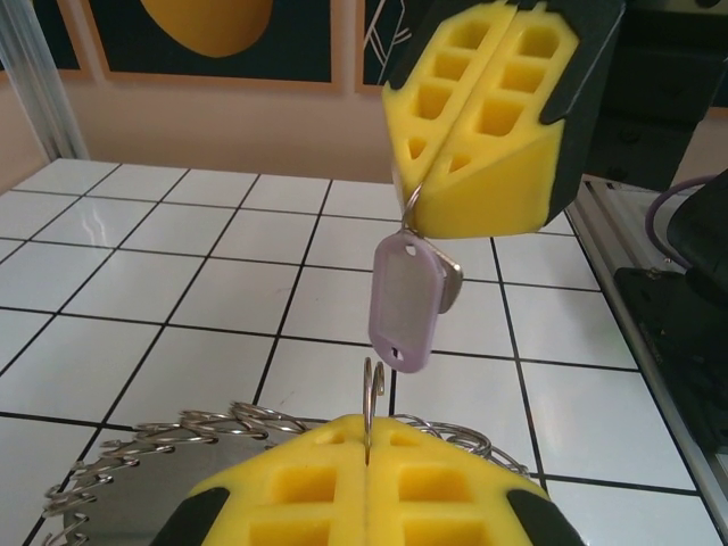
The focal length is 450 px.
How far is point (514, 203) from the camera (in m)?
0.116
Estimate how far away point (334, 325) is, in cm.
39.3
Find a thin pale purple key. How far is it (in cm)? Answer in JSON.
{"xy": [407, 284], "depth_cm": 11.9}
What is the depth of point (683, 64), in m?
0.128
